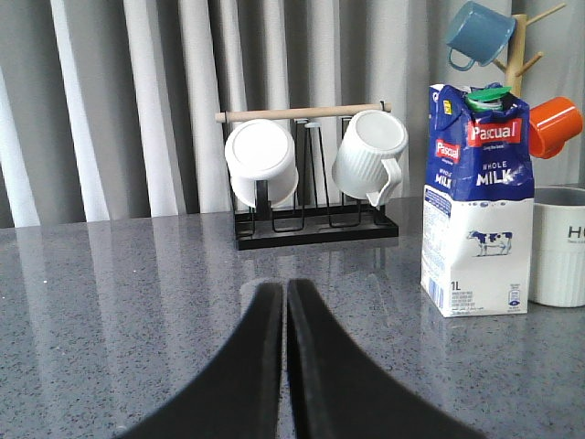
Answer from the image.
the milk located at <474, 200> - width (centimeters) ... 10
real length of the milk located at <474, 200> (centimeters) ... 20
